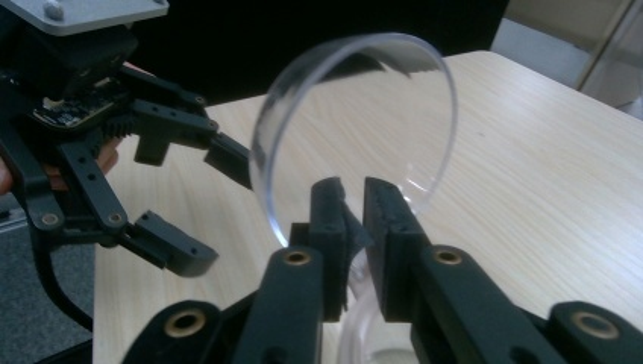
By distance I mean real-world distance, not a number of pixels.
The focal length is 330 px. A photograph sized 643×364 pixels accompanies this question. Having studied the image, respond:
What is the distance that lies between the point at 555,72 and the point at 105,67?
1.538 m

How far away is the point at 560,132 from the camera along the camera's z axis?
375mm

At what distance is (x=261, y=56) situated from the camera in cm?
83.9

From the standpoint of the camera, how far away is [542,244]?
261 millimetres

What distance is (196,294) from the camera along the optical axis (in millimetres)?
230

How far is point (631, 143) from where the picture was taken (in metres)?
0.361

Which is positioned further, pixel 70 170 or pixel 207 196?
pixel 207 196

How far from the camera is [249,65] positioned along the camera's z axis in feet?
2.763

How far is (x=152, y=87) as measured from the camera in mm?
201

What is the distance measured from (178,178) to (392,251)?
0.286m

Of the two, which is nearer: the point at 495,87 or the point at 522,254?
the point at 522,254

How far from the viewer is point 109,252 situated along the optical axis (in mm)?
255

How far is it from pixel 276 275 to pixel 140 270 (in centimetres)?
22.5

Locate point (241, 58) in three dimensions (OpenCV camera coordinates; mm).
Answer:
(-197, -309, 824)

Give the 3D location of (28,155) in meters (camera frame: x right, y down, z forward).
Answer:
(-0.126, -0.011, 0.140)

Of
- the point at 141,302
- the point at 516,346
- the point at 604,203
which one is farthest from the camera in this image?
the point at 604,203
